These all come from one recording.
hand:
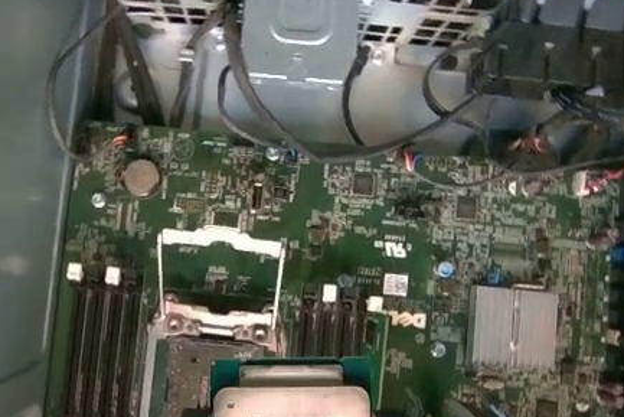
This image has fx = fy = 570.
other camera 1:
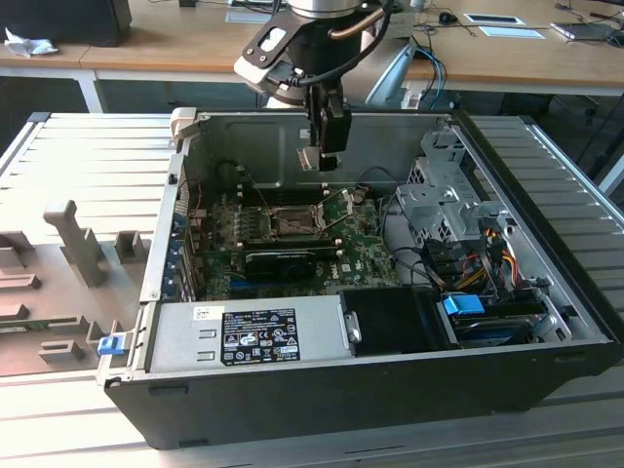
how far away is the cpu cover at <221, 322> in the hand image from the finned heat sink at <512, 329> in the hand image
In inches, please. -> 6.1
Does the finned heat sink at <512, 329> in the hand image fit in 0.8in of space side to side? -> No.
